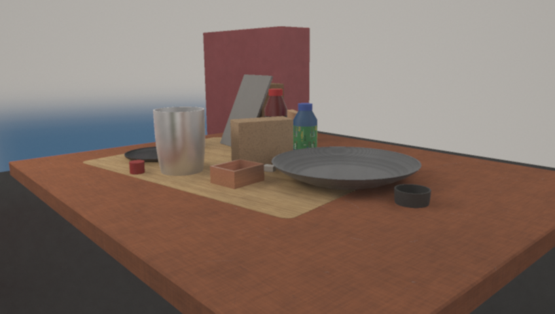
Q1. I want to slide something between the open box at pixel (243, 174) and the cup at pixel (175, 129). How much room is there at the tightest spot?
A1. approx. 6.2 cm

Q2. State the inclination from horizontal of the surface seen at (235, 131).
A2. approx. 90 degrees

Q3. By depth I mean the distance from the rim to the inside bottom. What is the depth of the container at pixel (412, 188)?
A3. approx. 1.7 cm

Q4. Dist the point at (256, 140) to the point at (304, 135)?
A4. approx. 13.0 cm

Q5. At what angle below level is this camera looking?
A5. approx. 12 degrees

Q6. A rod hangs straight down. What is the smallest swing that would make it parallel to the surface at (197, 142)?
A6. approx. 3 degrees

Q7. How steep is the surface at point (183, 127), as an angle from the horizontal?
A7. approx. 89 degrees

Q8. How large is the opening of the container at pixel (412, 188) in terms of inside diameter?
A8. approx. 4.5 cm

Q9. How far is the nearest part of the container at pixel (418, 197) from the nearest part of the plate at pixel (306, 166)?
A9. approx. 1.2 cm

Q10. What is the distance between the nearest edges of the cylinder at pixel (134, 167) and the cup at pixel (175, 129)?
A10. approx. 2.5 cm

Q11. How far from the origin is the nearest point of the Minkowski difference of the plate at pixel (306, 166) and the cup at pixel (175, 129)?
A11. approx. 12.8 cm

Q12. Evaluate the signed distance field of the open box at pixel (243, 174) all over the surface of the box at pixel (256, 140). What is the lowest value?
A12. approx. 3.4 cm

